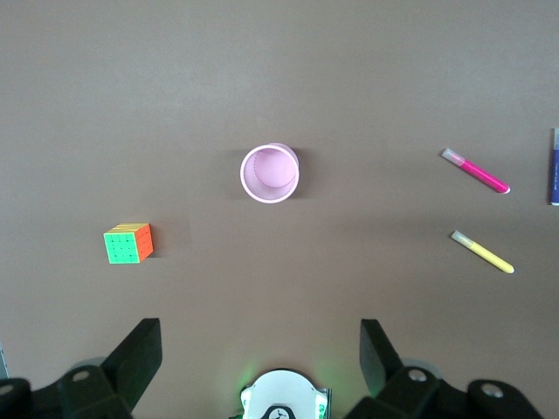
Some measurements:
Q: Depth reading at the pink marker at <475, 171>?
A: approximately 22.5 inches
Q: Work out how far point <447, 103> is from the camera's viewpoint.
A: approximately 21.9 inches
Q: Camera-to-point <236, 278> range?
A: approximately 26.6 inches
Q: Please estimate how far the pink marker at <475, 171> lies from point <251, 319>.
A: approximately 19.9 inches
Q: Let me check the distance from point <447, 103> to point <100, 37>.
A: approximately 23.5 inches
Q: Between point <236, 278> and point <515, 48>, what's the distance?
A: approximately 24.4 inches
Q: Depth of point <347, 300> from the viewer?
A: approximately 26.3 inches
